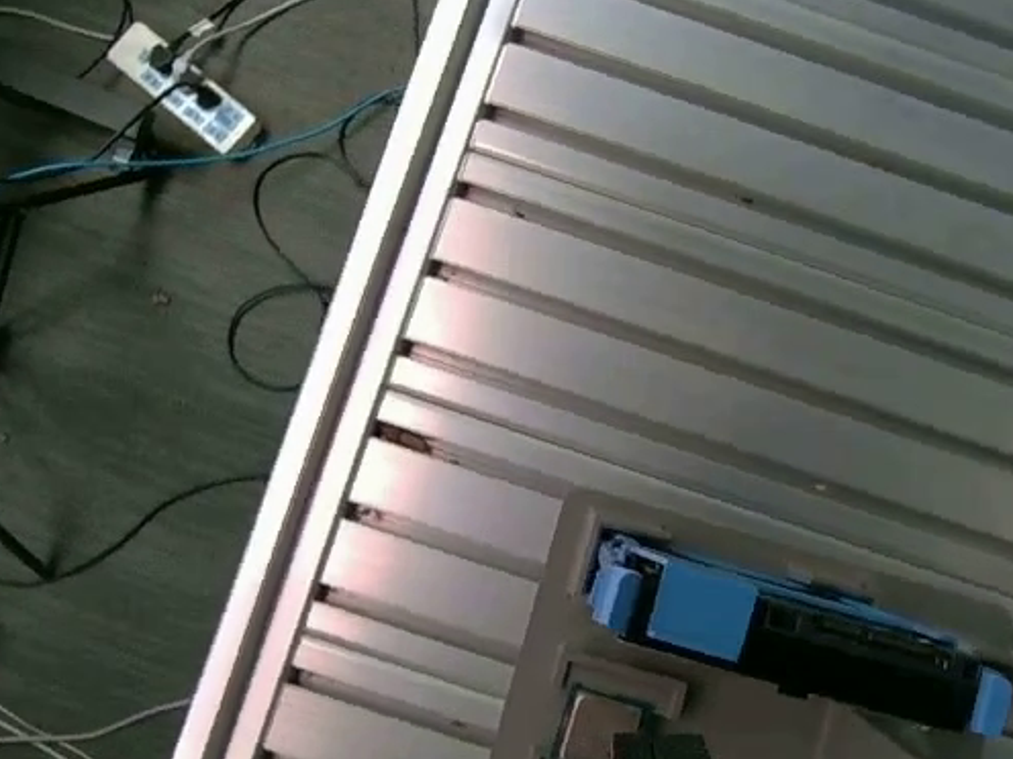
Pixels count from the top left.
width of the blue block at (703,606) - 26mm
the blue block at (703,606) distance to camera - 218mm
